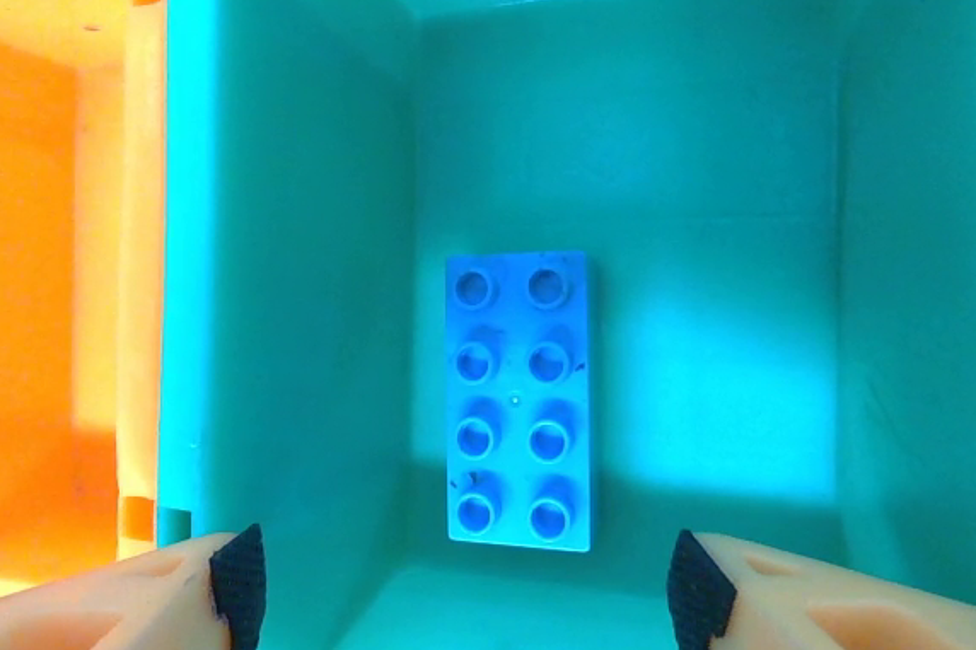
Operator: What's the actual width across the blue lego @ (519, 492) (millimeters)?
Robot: 30 millimeters wide.
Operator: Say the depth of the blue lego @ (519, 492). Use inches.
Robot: Depth: 5.6 inches.
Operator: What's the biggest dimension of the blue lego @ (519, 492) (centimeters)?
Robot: 6.1 centimeters.
